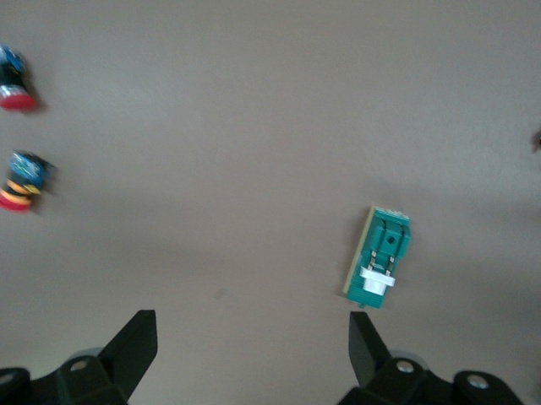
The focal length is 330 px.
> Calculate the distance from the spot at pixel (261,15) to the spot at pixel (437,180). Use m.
Approximately 0.306 metres.
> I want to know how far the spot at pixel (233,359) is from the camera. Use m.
0.461 metres.
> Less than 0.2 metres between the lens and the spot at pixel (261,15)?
no
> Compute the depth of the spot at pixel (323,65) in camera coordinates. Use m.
0.411 metres.
